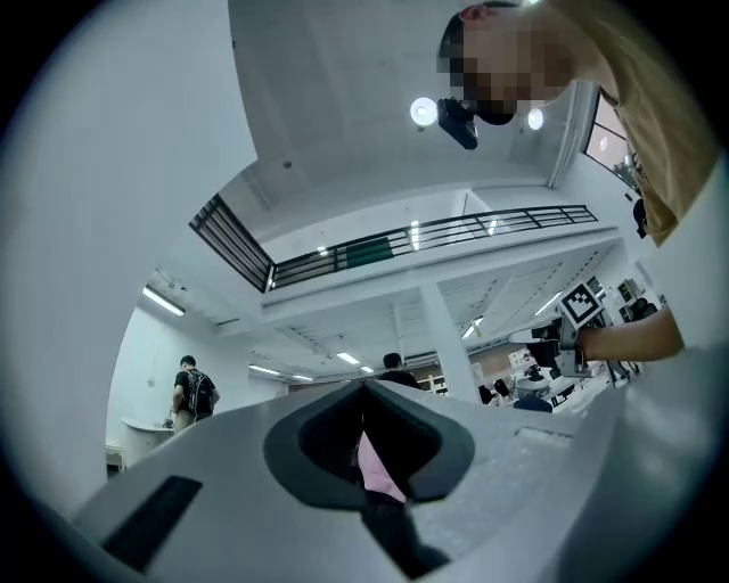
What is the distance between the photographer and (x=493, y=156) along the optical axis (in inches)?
130.95

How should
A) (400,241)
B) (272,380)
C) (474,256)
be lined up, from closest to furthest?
(474,256) → (400,241) → (272,380)

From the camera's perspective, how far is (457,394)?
4.581 ft

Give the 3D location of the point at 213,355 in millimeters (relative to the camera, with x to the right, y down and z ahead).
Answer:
(-2757, 1180, 2424)

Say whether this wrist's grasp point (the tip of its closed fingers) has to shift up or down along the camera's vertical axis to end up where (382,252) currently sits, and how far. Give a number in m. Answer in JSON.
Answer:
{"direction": "up", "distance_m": 0.712}

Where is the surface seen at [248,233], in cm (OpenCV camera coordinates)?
(-199.2, -98.6, 254.7)

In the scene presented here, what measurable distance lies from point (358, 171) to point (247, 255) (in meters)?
3.140

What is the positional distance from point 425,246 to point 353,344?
286.8cm

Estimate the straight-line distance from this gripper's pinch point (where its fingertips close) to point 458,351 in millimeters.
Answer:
1855

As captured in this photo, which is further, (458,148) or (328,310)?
(458,148)

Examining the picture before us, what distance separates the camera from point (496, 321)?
14.120ft

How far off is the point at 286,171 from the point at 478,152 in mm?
4933

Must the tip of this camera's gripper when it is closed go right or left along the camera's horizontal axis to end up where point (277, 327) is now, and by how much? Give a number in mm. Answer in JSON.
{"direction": "left", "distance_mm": 1416}

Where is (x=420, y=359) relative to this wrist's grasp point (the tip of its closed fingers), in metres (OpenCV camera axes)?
(2.163, 2.597, 6.144)

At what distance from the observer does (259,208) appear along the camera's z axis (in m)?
3.993

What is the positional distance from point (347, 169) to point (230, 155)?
13.172 feet

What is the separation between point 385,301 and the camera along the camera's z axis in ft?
7.427

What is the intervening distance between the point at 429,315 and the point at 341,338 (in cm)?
243.6

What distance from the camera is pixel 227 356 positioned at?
273.1 cm

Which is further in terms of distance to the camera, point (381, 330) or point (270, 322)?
point (381, 330)

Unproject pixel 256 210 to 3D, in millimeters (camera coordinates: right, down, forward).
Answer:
(-2961, -2231, 4004)

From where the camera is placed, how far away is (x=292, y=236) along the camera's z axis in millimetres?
5487

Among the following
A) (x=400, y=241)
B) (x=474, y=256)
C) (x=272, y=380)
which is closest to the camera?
(x=474, y=256)

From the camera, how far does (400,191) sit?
11.561ft

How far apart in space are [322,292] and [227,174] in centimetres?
199.6

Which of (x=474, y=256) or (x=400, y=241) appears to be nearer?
(x=474, y=256)

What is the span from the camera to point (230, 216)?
215.5 cm
